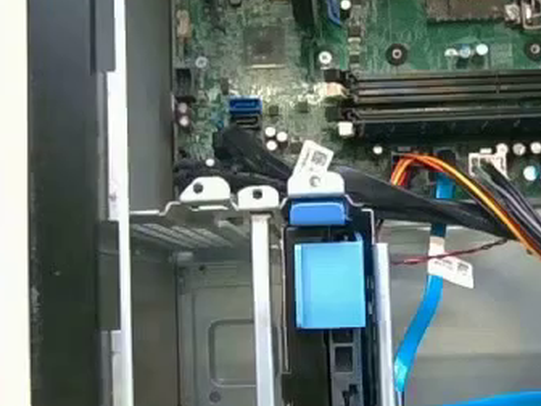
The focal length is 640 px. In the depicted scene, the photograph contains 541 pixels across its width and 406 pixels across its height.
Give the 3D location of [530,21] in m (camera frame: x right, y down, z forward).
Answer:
(0.140, -0.097, 0.338)

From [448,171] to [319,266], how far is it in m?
0.123

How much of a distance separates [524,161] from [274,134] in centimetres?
13.2

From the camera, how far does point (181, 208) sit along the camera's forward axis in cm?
20.8

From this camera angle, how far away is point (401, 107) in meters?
0.335

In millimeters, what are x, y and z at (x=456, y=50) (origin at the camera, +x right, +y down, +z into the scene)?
(100, -82, 343)

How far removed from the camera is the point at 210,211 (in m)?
0.219

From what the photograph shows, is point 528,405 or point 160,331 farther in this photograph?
point 160,331

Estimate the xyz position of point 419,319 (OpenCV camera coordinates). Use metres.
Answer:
(0.066, 0.052, 0.274)

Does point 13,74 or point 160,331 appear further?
point 13,74

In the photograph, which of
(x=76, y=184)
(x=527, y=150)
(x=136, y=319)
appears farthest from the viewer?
(x=527, y=150)

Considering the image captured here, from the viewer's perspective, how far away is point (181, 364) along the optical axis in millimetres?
346

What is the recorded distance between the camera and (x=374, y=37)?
1.146 feet

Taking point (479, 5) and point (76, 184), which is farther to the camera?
point (479, 5)

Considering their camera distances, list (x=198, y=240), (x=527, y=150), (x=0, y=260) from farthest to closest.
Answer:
(x=0, y=260) → (x=527, y=150) → (x=198, y=240)

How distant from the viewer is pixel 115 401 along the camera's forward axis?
184mm

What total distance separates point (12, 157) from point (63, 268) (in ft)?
0.709

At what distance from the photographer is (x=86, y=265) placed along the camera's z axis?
184 millimetres

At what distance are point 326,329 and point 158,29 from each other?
0.194m

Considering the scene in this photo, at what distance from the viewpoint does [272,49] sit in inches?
13.89

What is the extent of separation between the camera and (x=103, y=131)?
0.636ft

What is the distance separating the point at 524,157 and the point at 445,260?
0.286ft

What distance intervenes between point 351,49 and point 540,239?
0.480 feet
